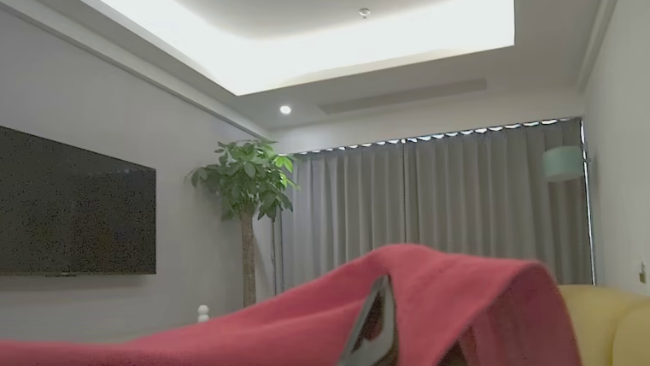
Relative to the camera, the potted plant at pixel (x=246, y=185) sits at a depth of 138.4 in.
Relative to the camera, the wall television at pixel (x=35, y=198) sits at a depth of 92.8 in.
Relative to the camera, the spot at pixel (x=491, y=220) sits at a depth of 135.6 in.
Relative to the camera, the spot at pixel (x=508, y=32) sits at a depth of 114.3 in.
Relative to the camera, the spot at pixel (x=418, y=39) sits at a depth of 127.0 in.
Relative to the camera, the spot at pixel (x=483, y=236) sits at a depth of 135.4 in.
